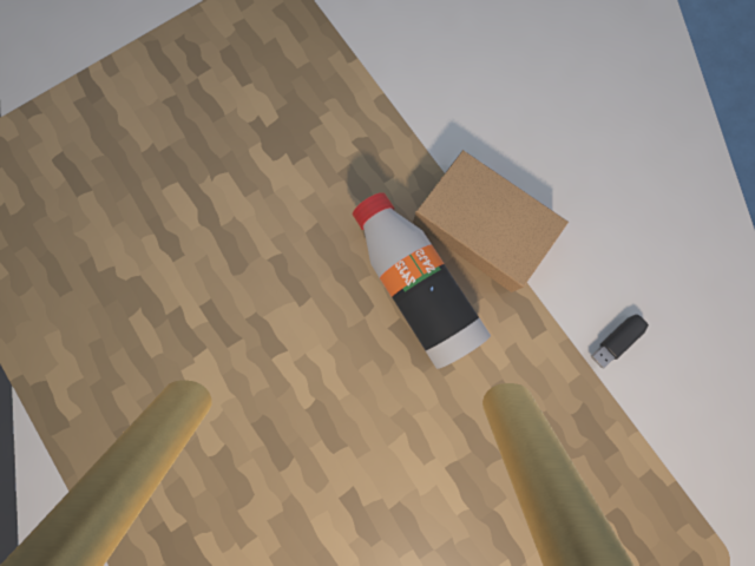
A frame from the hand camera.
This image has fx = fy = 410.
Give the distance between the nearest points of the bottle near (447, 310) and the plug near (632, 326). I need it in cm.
9 centimetres.
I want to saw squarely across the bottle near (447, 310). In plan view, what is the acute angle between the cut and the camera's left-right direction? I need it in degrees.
32°.
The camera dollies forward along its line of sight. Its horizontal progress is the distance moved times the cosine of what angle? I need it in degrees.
81°.
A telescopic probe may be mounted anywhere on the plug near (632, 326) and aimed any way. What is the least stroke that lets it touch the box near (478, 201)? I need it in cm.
8 centimetres.
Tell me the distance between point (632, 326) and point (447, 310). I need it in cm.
15 centimetres.
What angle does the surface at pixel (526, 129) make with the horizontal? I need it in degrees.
0°.
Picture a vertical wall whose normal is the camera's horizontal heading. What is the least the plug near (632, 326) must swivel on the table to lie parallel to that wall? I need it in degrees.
41°.
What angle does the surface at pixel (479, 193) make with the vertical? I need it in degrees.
90°.
